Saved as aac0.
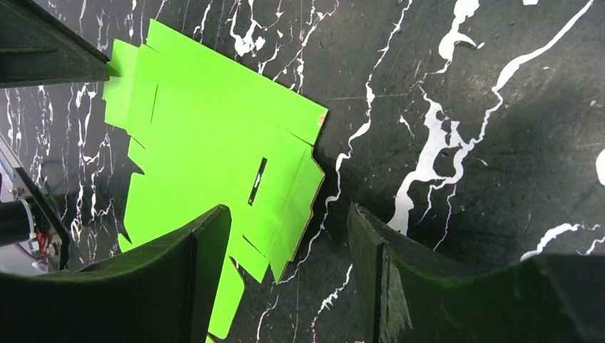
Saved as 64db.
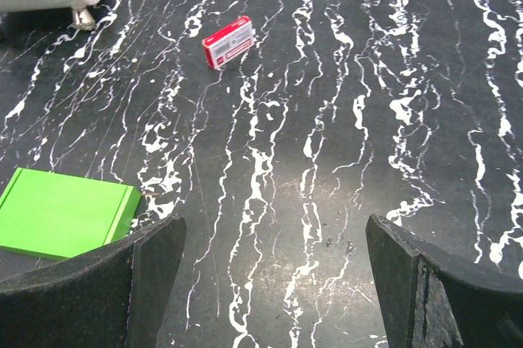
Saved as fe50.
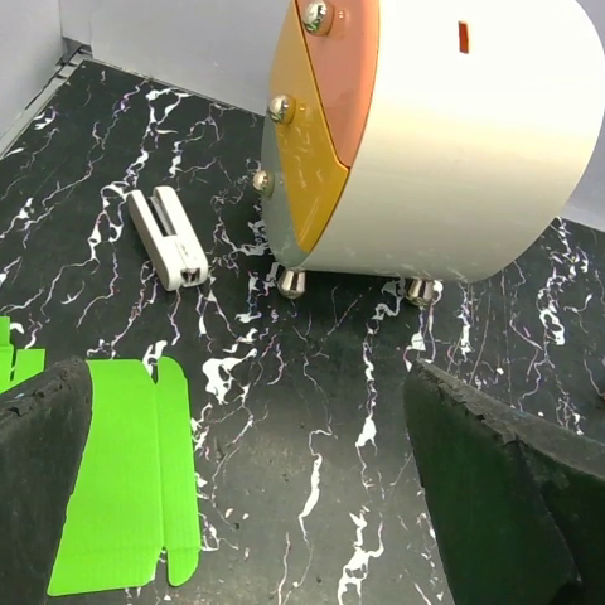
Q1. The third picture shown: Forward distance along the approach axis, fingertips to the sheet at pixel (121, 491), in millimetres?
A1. Roughly 56 millimeters.

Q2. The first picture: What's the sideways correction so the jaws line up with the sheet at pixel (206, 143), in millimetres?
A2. 59 millimeters left.

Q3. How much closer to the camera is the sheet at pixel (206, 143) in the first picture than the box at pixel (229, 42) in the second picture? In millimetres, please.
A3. 200 millimeters.

